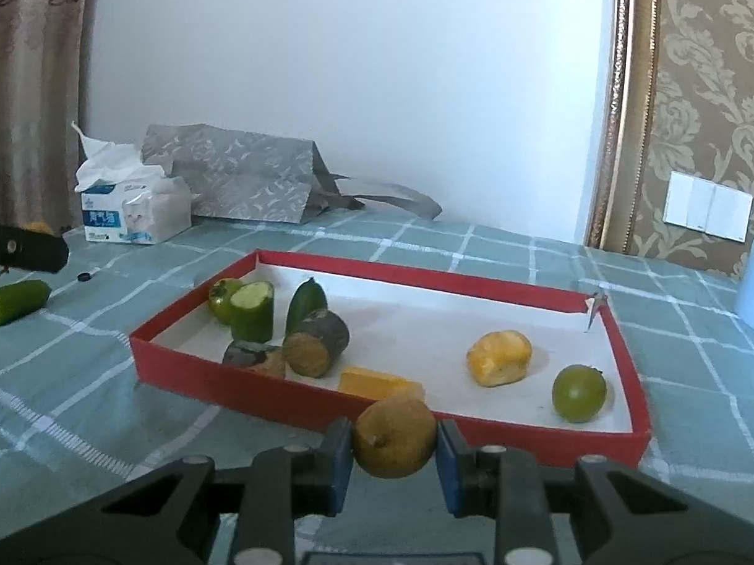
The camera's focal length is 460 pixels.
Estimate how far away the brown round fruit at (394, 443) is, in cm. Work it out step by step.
Actual span ≈ 2.6 cm
Endpoints: (394, 395), (394, 478)
Span in pixels = 478 - 395 = 83 px
Depth = focal length · actual span / span in pixels = 460 · 2.6 / 83 = 14.4 cm
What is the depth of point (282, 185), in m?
0.604
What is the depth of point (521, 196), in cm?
82.1
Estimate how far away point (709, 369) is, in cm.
34.5
